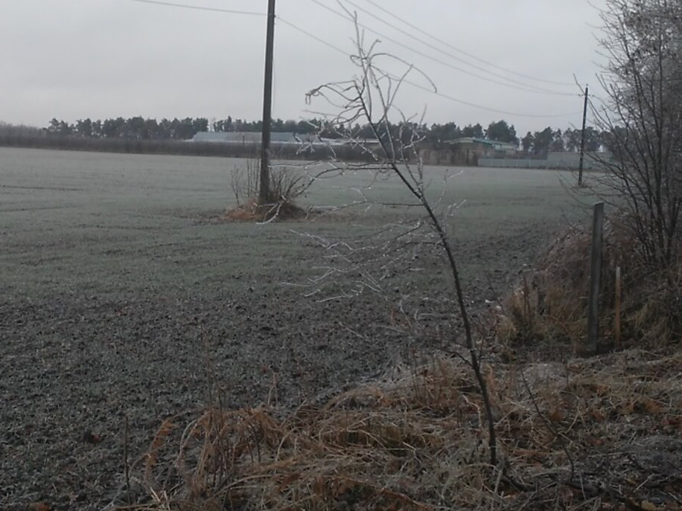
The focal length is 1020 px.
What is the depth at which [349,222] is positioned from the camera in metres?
27.1

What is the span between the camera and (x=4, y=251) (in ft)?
55.7

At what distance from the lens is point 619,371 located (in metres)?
7.60

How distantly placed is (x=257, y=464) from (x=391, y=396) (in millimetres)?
1832

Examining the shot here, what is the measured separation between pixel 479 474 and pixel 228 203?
95.1ft

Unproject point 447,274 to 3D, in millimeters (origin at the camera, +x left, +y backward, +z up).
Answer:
(-1568, -15303, -272)

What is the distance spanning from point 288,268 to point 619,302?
7.26m

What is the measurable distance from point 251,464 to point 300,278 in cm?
968

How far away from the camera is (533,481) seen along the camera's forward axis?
4.88 m

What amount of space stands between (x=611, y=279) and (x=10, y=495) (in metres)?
6.92

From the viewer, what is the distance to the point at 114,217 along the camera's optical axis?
25.5 metres

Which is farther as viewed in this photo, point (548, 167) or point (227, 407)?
point (548, 167)

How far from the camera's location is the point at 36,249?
57.3 feet

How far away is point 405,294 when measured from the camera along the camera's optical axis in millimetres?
12705

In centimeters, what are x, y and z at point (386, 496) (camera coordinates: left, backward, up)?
(-20, -473, -110)

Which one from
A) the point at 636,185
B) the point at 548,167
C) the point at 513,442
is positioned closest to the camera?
the point at 513,442

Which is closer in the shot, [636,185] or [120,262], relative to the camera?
[636,185]

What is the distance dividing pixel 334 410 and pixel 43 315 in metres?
5.21

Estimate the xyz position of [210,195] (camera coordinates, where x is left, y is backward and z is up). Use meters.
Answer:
(5.00, -38.59, 2.31)

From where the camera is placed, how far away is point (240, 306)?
38.9 ft

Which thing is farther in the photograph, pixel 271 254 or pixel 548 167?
pixel 548 167

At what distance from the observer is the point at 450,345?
828cm

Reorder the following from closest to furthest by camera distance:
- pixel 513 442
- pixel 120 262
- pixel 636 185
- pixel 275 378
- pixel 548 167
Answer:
pixel 513 442, pixel 275 378, pixel 636 185, pixel 120 262, pixel 548 167
